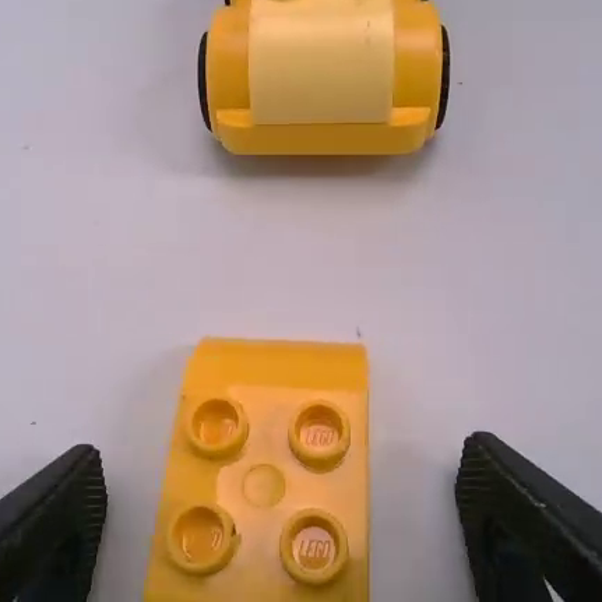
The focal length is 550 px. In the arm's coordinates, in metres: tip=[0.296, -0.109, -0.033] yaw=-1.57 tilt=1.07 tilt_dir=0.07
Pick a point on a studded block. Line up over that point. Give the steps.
Studded block: at (270, 470)
Where the gripper would land: (281, 469)
Gap right in the picture ≈ 0.000 m
Gap up in the picture ≈ -0.004 m
Picture right, in the arm's axes = (cos(yaw), sin(yaw)) = (cos(-1.57), sin(-1.57)) = (0.001, -1.000)
Picture up, in the arm's axes = (-sin(yaw), cos(yaw)) = (1.000, 0.001)
Move = gap right * picture right + gap up * picture up = 0.000 * (0.001, -1.000) + (-0.004) * (1.000, 0.001) = (-0.004, 0.000) m
Target = tip + move = (0.296, -0.109) + (-0.004, 0.000) = (0.292, -0.109) m
Distance to move = sqrt((-0.004)^2 + 0.000^2) = 0.004 m
Already lined up (within 0.02 m)? 0.004 < 0.02, so yes
